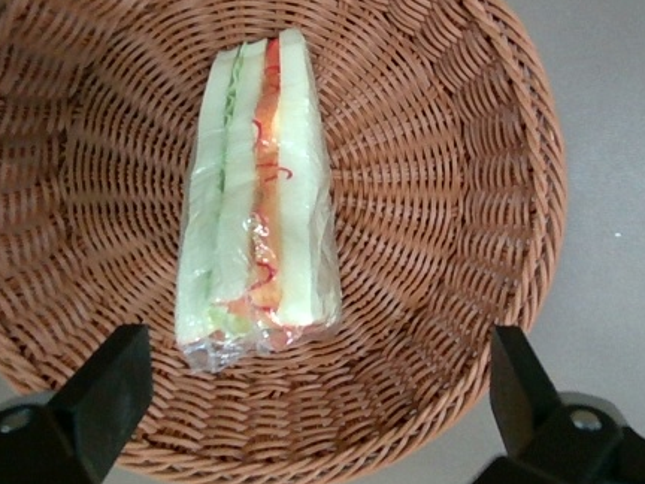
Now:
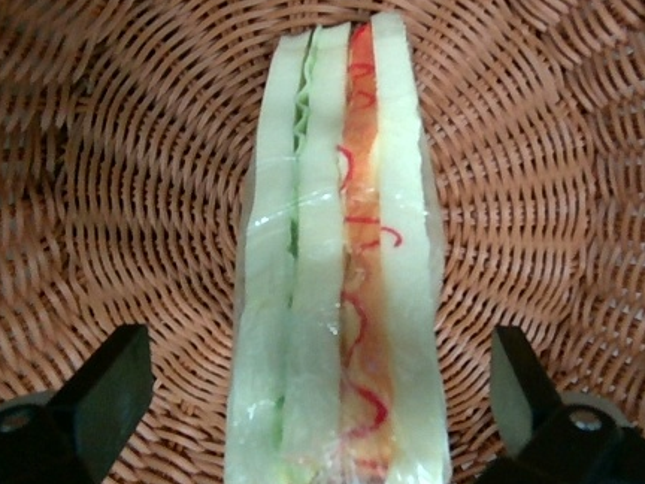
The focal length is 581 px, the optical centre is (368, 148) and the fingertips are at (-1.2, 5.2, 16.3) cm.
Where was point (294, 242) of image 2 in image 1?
[222, 181]
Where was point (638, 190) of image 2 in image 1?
[489, 148]
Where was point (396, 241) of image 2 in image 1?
[288, 175]
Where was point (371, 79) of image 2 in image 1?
[277, 75]
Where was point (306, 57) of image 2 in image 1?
[235, 64]
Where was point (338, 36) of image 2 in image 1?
[257, 48]
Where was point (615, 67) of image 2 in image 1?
[461, 58]
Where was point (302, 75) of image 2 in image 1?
[231, 76]
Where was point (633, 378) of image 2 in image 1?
[494, 286]
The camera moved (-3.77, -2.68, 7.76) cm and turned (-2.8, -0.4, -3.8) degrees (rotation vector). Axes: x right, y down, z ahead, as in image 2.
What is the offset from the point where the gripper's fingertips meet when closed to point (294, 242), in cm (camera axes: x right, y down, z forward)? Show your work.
Match in image 1: (222, 181)
Lens distortion: small
Without the rotation = (222, 181) rotated by (2.8, 0.4, 3.8) degrees = (226, 143)
Parallax in y = 143 - 242 = -99 px
Pixels from centre = 143 - 148 = -5 px
Depth = (focal length * move down - pixels from centre * move ahead) / parallax = (581 * (-2.68) - (-5) * 7.76) / (-99) = (-1557.08 - (-38.8)) / (-99) = -1518.28 / (-99) = 15.3 cm
Right of the camera = (x - centre x) * depth / focal length = (294 - 368) * 15.3 / 581 = -1.9 cm
Down from the camera = (y - centre y) * depth / focal length = (242 - 148) * 15.3 / 581 = 2.5 cm
From the fingertips = (right, down, depth) - fingertips = (-1.9, 2.5, 15.3) - (-1.2, 5.2, 16.3) = (-0.7, -2.7, -1.0) cm
If I closed now, would that point be between the fingertips? no
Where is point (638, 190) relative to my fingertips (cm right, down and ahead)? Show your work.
Match in image 1: (489, 148)
Lens distortion: small
Without the rotation = (489, 148) rotated by (2.8, 0.4, 3.8) degrees = (494, 128)
Parallax in x = 494 - 638 = -144 px
Pixels from centre = 494 - 368 = 126 px
Depth = (focal length * move right - pixels from centre * move ahead) / parallax = (581 * (-3.77) - 126 * 7.76) / (-144) = (-2190.37 - 977.76) / (-144) = -3168.13 / (-144) = 22.0 cm
Right of the camera = (x - centre x) * depth / focal length = (638 - 368) * 22.0 / 581 = 10.2 cm
Down from the camera = (y - centre y) * depth / focal length = (190 - 148) * 22.0 / 581 = 1.6 cm
From the fingertips = (right, down, depth) - fingertips = (10.2, 1.6, 22.0) - (-1.2, 5.2, 16.3) = (11.4, -3.6, 5.7) cm
If I closed now, would that point be between the fingertips? no
